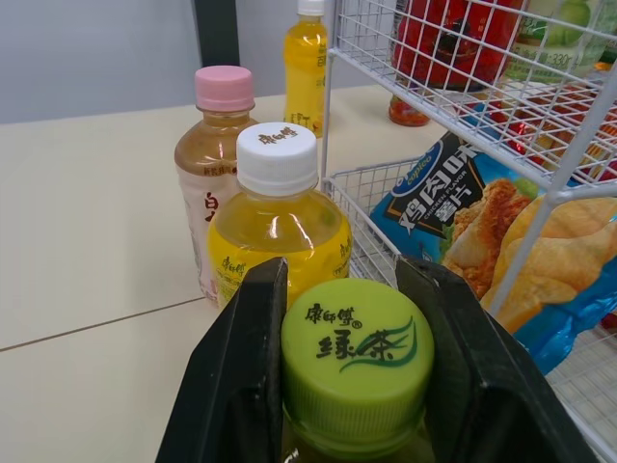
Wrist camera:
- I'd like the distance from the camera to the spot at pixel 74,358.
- Around 23.4 cm
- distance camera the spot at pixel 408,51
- Around 18.8 cm
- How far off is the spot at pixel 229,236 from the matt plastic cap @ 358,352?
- Around 9.0 cm
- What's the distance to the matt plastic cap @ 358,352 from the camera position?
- Around 6.9 cm
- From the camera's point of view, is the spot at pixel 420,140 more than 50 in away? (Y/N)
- N
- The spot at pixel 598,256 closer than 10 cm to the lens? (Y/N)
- N
